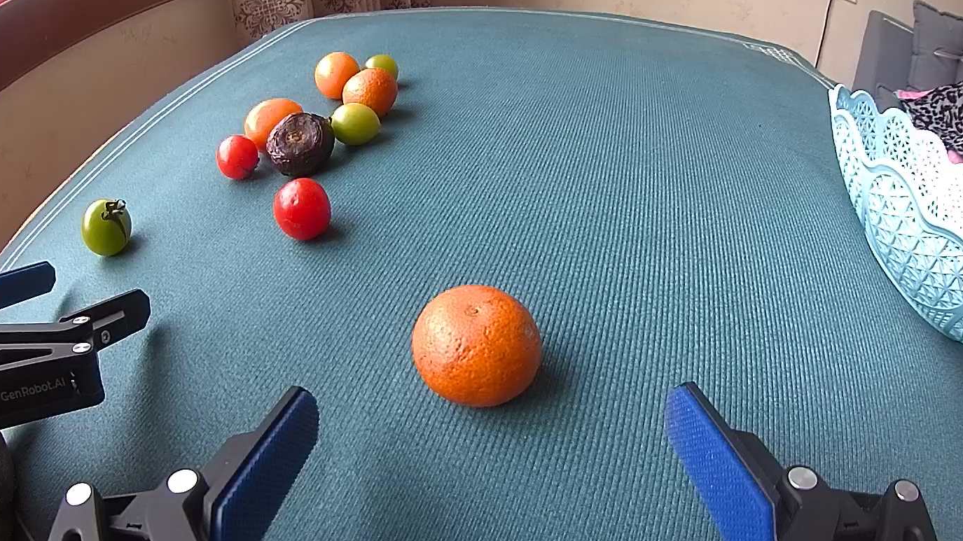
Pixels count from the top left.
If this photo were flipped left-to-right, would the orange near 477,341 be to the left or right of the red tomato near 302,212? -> left
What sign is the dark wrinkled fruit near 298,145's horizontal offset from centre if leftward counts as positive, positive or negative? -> positive
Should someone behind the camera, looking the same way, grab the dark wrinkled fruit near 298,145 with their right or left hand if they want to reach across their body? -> right
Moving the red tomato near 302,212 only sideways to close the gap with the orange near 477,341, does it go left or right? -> right
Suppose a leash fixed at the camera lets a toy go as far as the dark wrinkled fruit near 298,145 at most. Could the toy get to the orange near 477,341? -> yes
